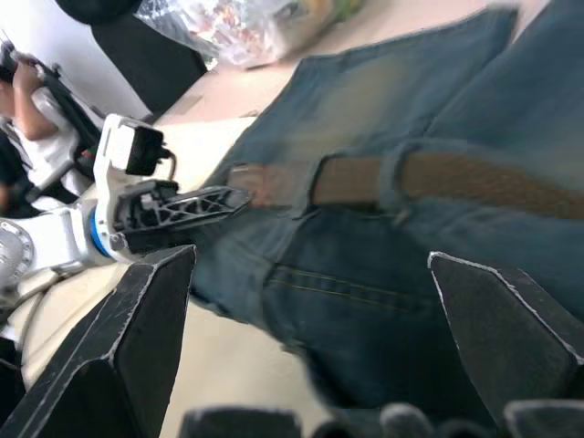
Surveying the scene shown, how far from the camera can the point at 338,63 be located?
427 millimetres

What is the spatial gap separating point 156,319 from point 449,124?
234mm

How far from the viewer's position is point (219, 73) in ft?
2.373

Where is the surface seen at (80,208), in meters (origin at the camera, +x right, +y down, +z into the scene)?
(-0.163, -0.009, 0.275)

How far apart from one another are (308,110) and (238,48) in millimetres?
256

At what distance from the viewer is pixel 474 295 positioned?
8.4cm

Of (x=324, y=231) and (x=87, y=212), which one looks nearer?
(x=324, y=231)

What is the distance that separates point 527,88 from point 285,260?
0.192 meters

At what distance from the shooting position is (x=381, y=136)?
28.6 cm

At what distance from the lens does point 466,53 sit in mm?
298

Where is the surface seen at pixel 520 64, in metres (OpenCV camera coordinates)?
(0.160, -0.109, 0.246)

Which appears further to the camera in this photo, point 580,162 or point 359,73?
point 359,73

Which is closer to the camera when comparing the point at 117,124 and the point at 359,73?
the point at 117,124

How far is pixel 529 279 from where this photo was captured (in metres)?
0.075

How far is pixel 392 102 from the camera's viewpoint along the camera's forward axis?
0.311 m

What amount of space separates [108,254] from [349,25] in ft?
1.472

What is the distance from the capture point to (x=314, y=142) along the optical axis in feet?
1.105

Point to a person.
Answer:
[18, 82]
